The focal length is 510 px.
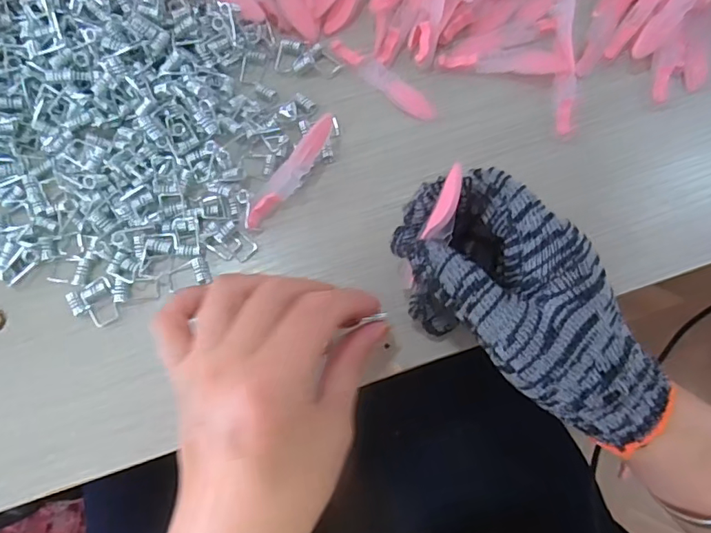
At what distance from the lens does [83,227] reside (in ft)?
0.936

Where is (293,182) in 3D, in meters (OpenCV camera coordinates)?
(-0.035, -0.047, 0.287)

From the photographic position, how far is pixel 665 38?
0.319 meters

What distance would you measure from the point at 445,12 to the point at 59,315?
0.288m

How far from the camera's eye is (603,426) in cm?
22.4

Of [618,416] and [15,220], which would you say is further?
[15,220]

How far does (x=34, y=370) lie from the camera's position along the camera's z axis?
0.894 ft

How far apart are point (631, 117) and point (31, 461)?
396 mm

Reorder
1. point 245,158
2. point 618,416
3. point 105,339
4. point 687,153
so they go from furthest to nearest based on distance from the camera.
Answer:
point 687,153 > point 245,158 > point 105,339 > point 618,416

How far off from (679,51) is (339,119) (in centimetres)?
21.9

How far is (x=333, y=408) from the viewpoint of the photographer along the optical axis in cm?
21.9

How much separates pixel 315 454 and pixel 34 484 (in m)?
0.155

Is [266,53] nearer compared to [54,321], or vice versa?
[54,321]

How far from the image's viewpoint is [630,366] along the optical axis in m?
0.220

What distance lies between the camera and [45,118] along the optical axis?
294mm

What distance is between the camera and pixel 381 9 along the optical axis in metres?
0.321

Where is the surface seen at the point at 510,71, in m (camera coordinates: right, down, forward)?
(0.095, -0.120, 0.313)

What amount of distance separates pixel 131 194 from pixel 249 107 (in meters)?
0.085

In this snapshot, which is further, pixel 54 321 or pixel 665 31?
pixel 665 31

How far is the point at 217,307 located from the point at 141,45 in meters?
0.172

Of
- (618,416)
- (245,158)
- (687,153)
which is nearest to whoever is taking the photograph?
(618,416)

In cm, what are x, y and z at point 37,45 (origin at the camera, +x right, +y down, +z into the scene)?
(-18.2, -12.6, 29.2)

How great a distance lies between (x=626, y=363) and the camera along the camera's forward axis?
0.219m
